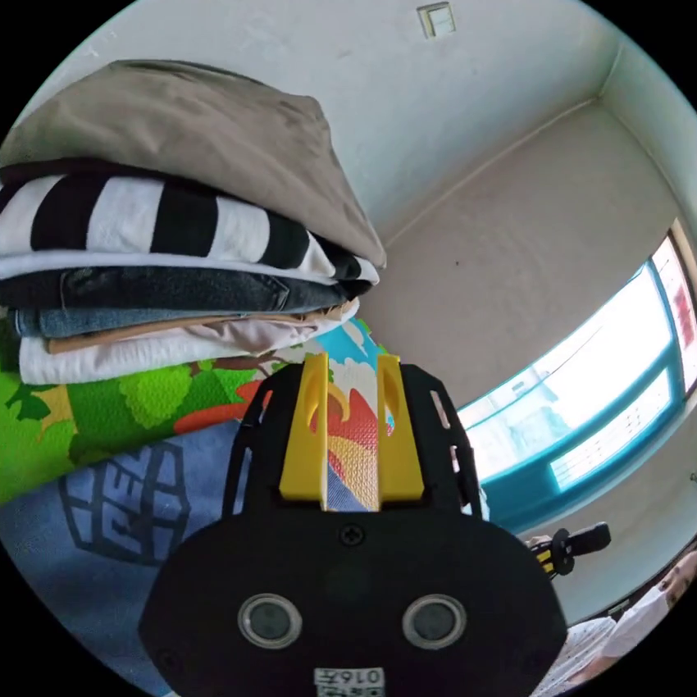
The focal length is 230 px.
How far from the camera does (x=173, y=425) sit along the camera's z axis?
18.0 cm

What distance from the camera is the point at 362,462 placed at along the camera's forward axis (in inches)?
12.47

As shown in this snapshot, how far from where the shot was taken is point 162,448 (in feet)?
0.53

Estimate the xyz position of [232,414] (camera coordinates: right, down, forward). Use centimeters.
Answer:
(-13.2, 7.4, 23.7)

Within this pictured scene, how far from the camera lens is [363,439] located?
13.76 inches

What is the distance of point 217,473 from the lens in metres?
0.19

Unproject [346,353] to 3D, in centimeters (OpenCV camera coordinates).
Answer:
(-0.4, 1.1, 48.8)

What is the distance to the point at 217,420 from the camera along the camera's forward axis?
0.22 m

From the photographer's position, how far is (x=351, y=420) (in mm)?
364

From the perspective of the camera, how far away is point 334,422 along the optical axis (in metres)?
0.34

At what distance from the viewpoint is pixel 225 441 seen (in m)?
0.20
